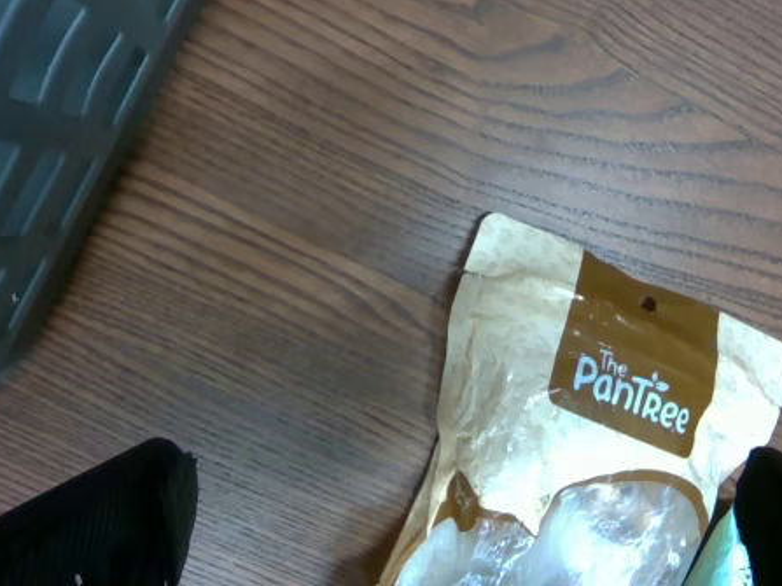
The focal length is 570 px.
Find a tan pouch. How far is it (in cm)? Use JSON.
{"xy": [614, 387], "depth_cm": 21.6}
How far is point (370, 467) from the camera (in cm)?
24.0
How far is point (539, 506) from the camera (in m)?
0.214
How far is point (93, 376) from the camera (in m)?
0.226
